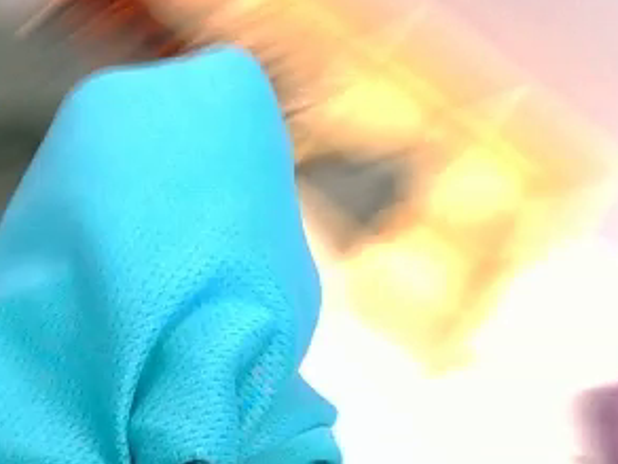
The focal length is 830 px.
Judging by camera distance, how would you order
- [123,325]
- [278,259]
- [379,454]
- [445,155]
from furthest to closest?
[445,155]
[379,454]
[278,259]
[123,325]

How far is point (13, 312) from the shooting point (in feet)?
0.403

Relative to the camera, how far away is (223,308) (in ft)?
0.430

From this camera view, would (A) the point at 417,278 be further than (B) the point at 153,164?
Yes

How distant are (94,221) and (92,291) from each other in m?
0.011

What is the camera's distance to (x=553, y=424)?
51.9 cm

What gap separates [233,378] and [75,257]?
31 millimetres

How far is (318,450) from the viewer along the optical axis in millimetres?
144

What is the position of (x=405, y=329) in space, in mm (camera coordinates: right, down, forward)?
(53, 56, 474)

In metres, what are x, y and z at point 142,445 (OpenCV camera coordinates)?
(-0.024, 0.030, 0.113)

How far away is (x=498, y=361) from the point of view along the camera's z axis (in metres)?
0.525

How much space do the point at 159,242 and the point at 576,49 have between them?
416 millimetres

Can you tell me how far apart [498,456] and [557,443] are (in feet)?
0.137

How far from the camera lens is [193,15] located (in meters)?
0.490

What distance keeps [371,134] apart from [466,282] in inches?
4.22

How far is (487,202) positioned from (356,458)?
17.4cm

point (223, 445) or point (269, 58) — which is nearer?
point (223, 445)

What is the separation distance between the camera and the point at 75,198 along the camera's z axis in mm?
127

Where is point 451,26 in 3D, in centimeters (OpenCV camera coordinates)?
(8.4, -12.2, 52.7)

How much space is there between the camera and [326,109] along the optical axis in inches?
19.84

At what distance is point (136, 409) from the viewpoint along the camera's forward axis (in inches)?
4.57

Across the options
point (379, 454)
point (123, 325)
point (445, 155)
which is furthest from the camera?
point (445, 155)

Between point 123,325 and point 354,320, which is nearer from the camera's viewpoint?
point 123,325
